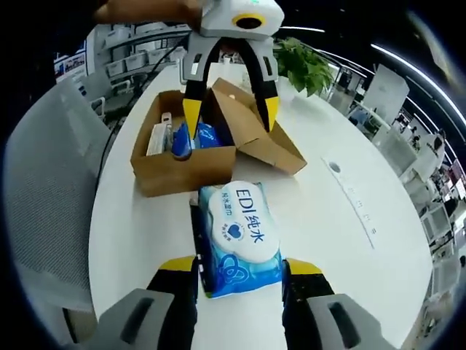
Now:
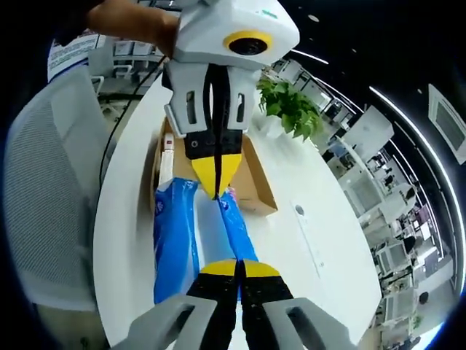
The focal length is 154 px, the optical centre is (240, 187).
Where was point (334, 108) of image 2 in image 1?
[345, 76]
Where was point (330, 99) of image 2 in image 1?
[339, 68]
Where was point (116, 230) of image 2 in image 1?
[110, 215]
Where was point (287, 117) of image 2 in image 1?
[293, 73]
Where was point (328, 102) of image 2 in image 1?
[337, 71]
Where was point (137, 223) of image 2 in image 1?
[132, 203]
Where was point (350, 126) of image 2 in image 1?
[366, 89]
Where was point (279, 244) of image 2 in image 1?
[318, 208]
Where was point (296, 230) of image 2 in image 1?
[336, 190]
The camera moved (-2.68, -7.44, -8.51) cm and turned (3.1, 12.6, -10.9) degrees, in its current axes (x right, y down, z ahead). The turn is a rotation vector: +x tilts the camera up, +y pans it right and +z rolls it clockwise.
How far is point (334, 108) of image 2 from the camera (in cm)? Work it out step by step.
In image 1: (345, 76)
Lens distortion: too large to triangulate
Depth ≈ 482.6 cm
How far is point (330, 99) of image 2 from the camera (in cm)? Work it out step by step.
In image 1: (339, 68)
Lens distortion: too large to triangulate
Depth ≈ 475.9 cm
